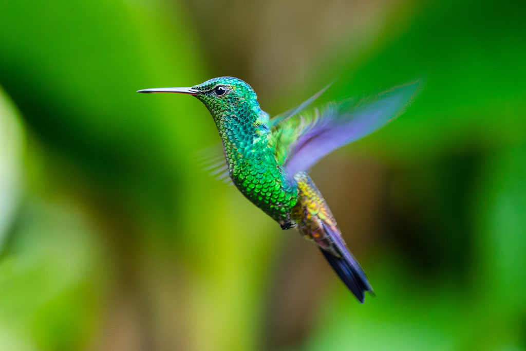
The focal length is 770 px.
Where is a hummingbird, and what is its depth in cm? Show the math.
Location: (293, 156)
Opposite edges: (221, 77), (371, 291)
Apparent span = √((371 − 221)² + (291 − 77)²) = 261 px
Real span ≈ 7.5 cm
Distance = focal length × real span / apparent span = 770 × 7.5 / 261 = 22.1 cm
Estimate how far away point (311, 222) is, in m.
0.241
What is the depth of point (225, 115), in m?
0.211
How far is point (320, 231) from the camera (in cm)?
24.1
